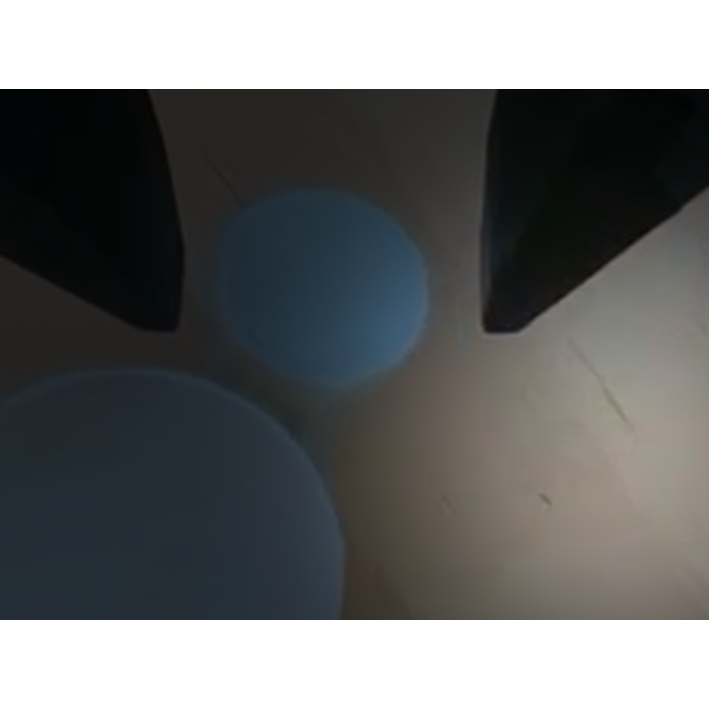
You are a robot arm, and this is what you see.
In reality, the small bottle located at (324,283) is 26 millimeters wide.
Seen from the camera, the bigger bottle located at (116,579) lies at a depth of 101 millimeters.
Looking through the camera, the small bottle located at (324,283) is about 119 millimeters away.
